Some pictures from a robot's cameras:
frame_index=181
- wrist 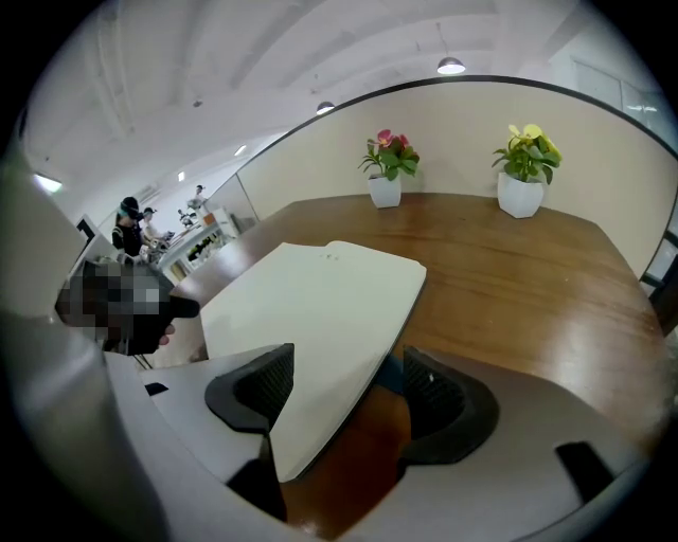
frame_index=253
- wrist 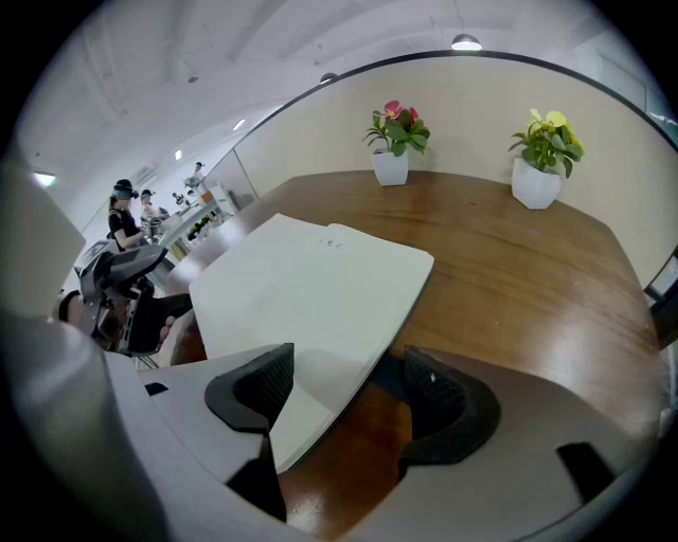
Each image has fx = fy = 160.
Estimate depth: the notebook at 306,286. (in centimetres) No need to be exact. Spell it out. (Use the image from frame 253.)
Sixteen centimetres.

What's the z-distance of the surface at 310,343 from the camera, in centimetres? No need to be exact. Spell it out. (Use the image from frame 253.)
Twelve centimetres.

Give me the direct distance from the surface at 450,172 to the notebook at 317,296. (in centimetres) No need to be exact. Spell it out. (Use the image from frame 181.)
Thirty-nine centimetres.

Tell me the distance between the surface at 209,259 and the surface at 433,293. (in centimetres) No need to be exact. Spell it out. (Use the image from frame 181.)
Sixty centimetres.

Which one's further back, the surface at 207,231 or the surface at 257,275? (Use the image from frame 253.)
The surface at 207,231.

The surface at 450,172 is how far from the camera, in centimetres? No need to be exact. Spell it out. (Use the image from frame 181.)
Twenty-nine centimetres.

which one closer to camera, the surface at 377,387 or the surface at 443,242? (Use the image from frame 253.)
The surface at 377,387.

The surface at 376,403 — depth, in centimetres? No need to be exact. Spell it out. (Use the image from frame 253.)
Nine centimetres.

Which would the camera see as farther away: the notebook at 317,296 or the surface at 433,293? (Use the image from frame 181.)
The notebook at 317,296.

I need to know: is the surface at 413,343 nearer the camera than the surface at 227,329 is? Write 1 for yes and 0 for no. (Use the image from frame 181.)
1

